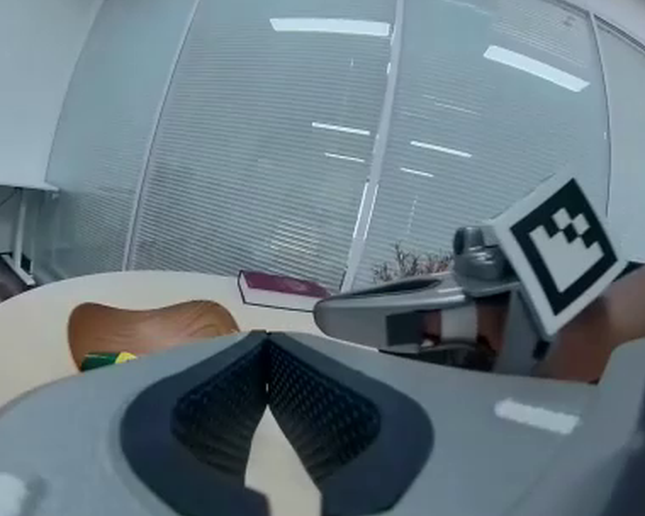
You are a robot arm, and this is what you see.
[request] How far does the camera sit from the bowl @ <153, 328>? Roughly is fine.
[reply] ~34cm
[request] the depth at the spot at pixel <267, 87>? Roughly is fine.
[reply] ~93cm
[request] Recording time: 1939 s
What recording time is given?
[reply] 1939 s
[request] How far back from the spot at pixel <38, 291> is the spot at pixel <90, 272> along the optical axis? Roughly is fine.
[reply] ~83cm
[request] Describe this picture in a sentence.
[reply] A gripper's dark, textured jaws point towards a pale table holding a brown wooden-looking dish and a dark red book, with another gripper bearing a black and white marker at the right and glass panels with blinds behind.
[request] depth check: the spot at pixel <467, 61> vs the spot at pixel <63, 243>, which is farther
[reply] the spot at pixel <63, 243>
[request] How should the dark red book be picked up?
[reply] Grip it firmly by its closed edges.
